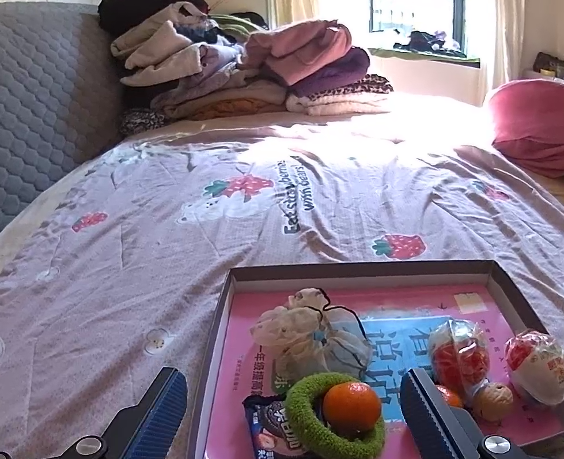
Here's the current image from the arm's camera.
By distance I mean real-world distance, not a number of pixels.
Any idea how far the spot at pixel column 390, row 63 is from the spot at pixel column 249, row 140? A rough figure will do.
~2.22 metres

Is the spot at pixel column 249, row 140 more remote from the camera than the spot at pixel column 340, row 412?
Yes.

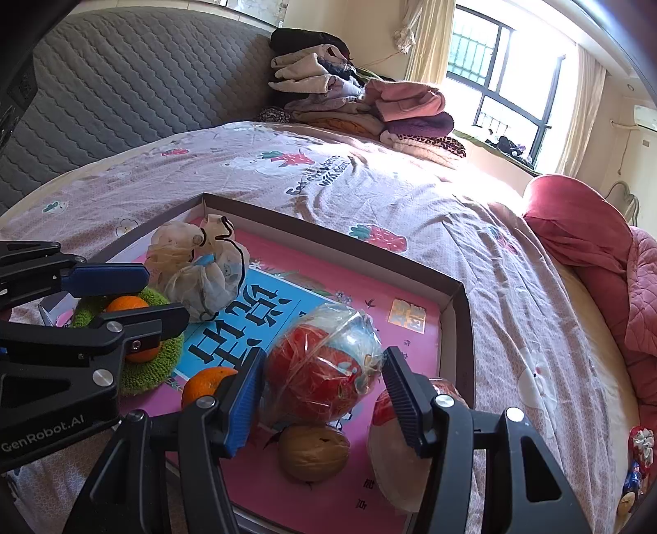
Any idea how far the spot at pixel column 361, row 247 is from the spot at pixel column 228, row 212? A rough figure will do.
~0.15 metres

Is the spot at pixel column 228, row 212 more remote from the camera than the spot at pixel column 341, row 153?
No.

